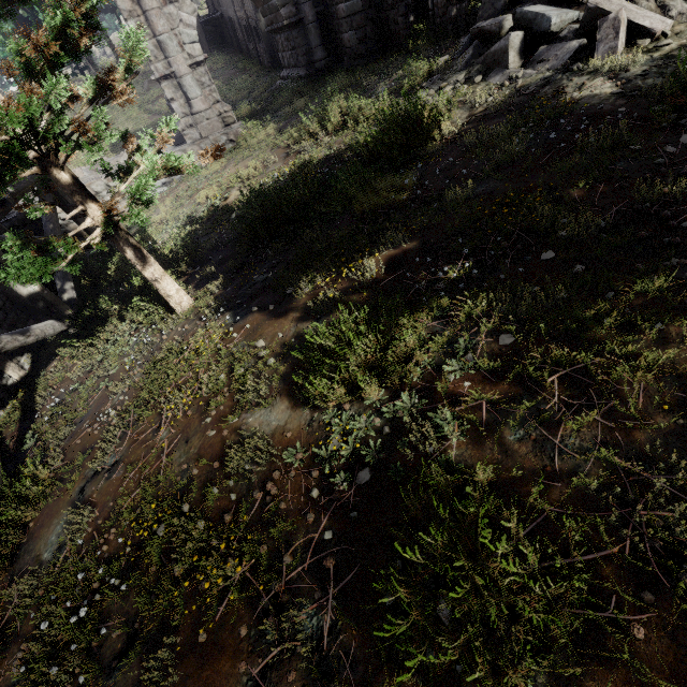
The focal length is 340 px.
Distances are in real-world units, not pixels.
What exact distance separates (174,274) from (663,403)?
9041mm

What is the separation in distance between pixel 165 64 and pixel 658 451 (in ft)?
59.2

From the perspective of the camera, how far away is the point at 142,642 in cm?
281

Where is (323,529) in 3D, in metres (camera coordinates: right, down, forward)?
(-0.16, 1.49, 2.75)

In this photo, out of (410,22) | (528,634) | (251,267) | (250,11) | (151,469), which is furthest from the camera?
(250,11)

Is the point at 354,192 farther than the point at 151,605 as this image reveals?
Yes

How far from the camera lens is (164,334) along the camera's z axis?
6457 millimetres

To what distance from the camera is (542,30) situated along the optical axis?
629 cm

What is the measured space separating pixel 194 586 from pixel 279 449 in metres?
1.29

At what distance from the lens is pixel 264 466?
3.36 meters

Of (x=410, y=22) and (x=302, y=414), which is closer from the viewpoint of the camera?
(x=302, y=414)

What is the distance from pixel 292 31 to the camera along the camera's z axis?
1408cm

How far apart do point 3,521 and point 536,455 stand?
6.17 metres

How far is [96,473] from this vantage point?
4.44m

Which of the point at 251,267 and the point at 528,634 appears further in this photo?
the point at 251,267

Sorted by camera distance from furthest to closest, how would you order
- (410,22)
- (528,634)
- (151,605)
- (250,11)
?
(250,11) → (410,22) → (151,605) → (528,634)

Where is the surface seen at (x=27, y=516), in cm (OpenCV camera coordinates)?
(-402, 220, 437)

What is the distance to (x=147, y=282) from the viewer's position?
26.2 feet

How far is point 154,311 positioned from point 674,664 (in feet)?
25.9

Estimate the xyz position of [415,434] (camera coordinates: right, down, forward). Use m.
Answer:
(0.61, 0.77, 2.90)

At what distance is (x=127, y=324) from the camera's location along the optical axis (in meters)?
7.68

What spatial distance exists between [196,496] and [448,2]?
42.5 feet

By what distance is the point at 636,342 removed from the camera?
2.53 metres
